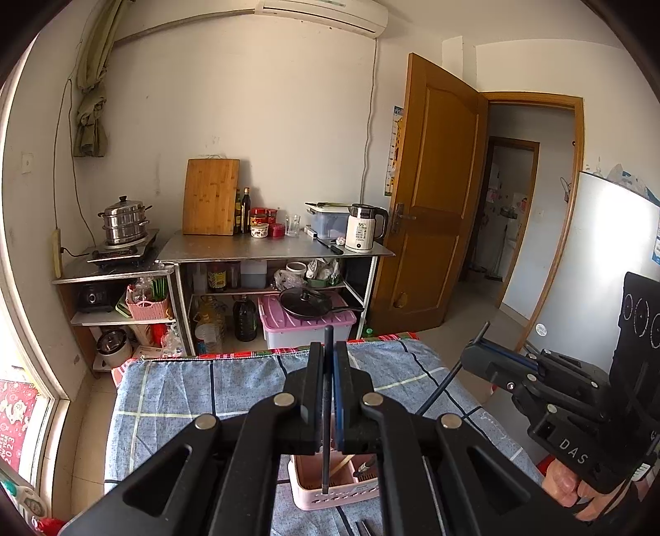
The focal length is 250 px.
distant one of the spot at pixel 466,154, the spot at pixel 338,352 ... The spot at pixel 466,154
the spot at pixel 178,307 / the spot at pixel 472,88 distance ... 224.7 centimeters
distance from camera to the spot at pixel 472,88 ... 113.8 centimeters
the spot at pixel 428,363 distance from viewpoint ... 60.0 centimeters
